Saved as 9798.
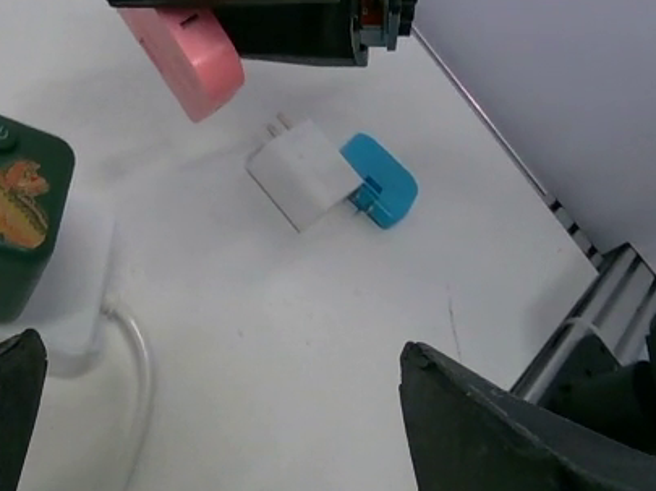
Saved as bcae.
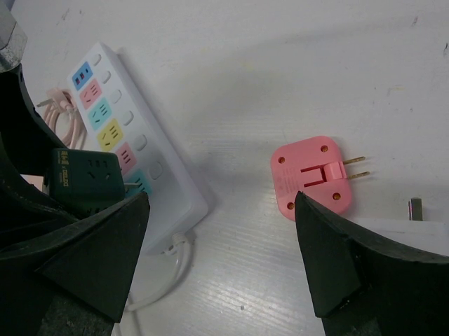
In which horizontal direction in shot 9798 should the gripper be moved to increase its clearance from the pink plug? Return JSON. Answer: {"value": "right"}
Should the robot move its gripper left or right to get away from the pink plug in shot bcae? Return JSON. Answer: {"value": "left"}
